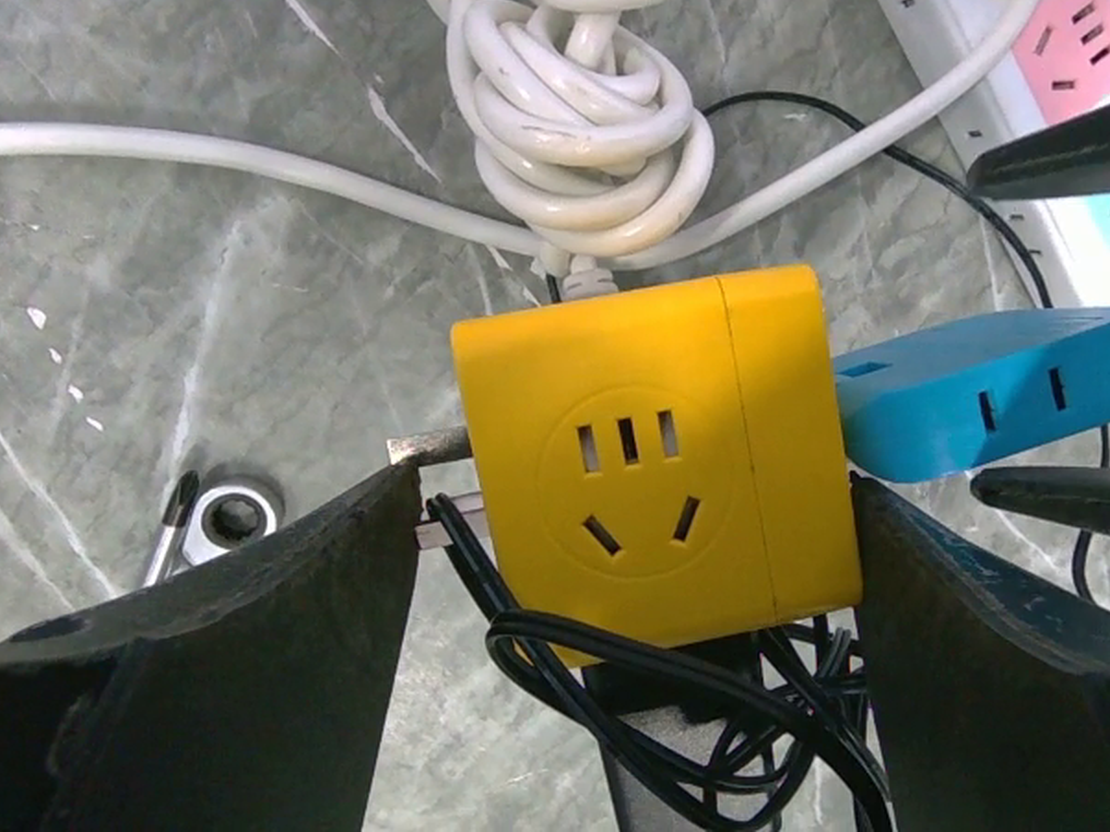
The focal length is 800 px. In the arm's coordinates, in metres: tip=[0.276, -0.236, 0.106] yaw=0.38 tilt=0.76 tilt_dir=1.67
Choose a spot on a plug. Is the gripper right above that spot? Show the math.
Plug: pixel (649, 403)
Spot straight below the gripper: (640, 487)
Error right in the picture ≈ -0.004 m
Error up in the picture ≈ 0.020 m
Picture right, in the arm's axes = (cos(yaw), sin(yaw)) = (cos(0.38), sin(0.38)) = (0.929, 0.371)
Picture up, in the arm's axes = (-sin(yaw), cos(yaw)) = (-0.371, 0.929)
Move = error right · picture right + error up · picture up = -0.004 · (0.929, 0.371) + 0.020 · (-0.371, 0.929) = (-0.011, 0.017) m
Target = tip + move = (0.276, -0.236) + (-0.011, 0.017) = (0.265, -0.219) m
Distance to move = √((-0.011)² + 0.017²) = 0.02025 m
Lined up (within 0.02 m)? 0.02025 ≥ 0.02, so no
